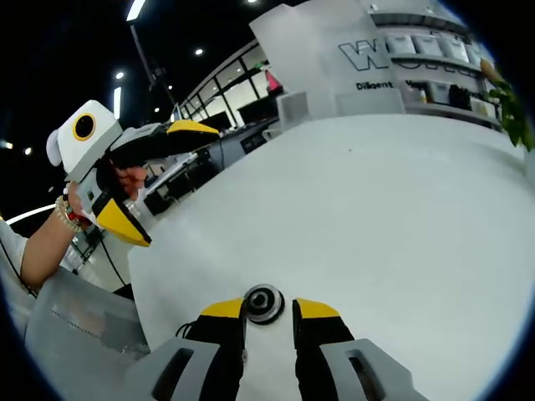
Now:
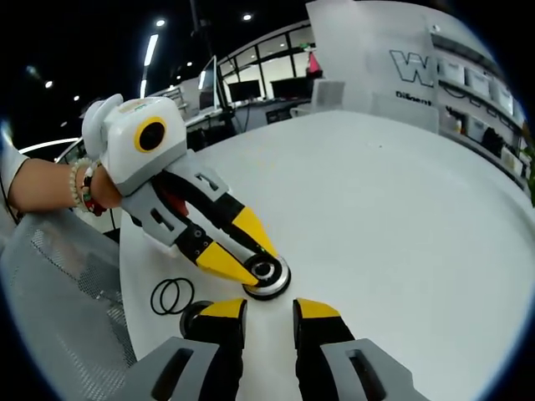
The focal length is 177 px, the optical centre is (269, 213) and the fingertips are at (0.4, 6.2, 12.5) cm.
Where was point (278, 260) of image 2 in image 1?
[270, 289]
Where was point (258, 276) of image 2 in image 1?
[256, 306]
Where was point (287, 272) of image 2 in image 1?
[281, 298]
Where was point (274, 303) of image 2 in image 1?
[273, 325]
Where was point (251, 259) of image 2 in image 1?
[248, 293]
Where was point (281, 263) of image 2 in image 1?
[274, 292]
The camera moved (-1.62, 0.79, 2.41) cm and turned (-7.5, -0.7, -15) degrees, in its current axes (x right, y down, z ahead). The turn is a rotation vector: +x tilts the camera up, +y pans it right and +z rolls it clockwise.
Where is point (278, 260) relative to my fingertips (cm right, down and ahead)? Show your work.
Same point in image 1: (270, 289)
Lens distortion: too large to triangulate
Depth ≈ 14.4 cm
Right of the camera = (x − centre x) × depth / focal length = (278 − 269) × 14.4 / 177 = 0.7 cm
Down from the camera = (y − centre y) × depth / focal length = (260 − 213) × 14.4 / 177 = 3.8 cm
From the fingertips = (right, down, depth) − fingertips = (0.7, 3.8, 14.4) − (0.4, 6.2, 12.5) = (0.3, -2.4, 1.9) cm
If I closed now, would that point be between the fingertips? no
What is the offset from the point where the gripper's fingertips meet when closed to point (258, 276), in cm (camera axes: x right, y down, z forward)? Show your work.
Same point in image 1: (256, 306)
Lens distortion: too large to triangulate
Depth ≈ 13.5 cm
Right of the camera ≈ -0.9 cm
Down from the camera ≈ 5.0 cm
From the fingertips = (right, down, depth) − fingertips = (-0.9, 5.0, 13.5) − (0.4, 6.2, 12.5) = (-1.3, -1.2, 1.0) cm
If I closed now, would that point be between the fingertips? maybe
